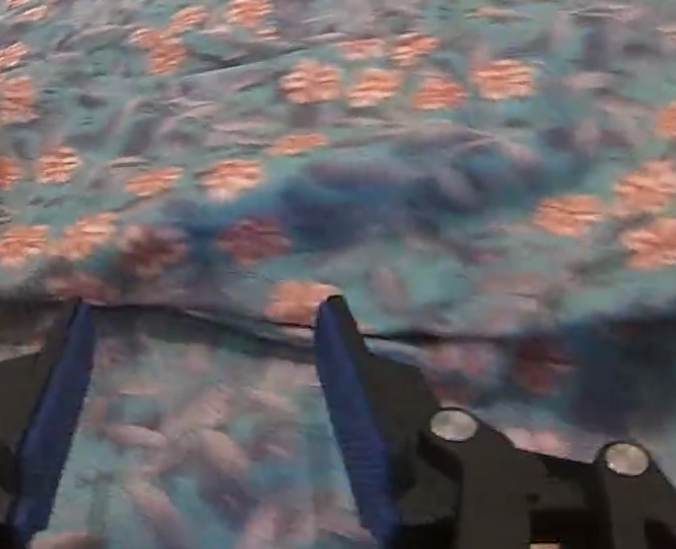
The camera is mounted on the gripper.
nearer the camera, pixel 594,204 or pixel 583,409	pixel 583,409
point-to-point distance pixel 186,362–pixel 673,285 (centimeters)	13
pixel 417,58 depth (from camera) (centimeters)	21
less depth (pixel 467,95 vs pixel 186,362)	pixel 186,362
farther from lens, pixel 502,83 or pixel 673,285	pixel 502,83
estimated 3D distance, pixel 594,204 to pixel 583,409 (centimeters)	6
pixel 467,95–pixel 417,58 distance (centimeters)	3
